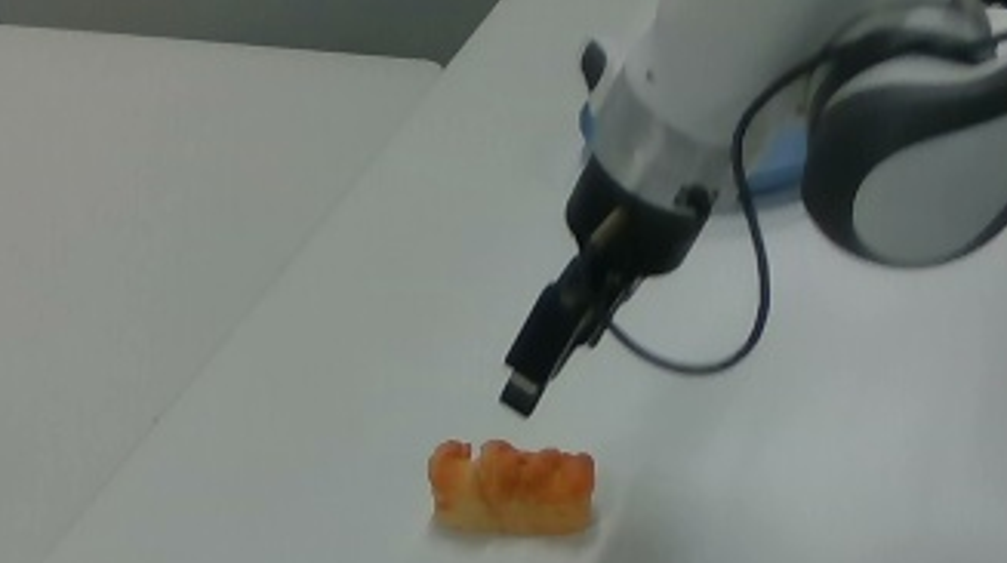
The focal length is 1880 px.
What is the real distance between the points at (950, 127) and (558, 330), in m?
0.254
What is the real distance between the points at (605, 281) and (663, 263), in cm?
3.4
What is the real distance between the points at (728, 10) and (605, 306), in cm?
20.6
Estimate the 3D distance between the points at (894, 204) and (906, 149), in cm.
2.7
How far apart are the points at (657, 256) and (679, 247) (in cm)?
1.3
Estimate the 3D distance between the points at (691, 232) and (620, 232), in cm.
3.9
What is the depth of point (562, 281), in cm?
107.2
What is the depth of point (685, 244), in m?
1.033
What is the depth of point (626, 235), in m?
1.021
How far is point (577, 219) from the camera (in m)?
1.039
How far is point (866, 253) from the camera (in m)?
0.909
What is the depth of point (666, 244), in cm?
102.6
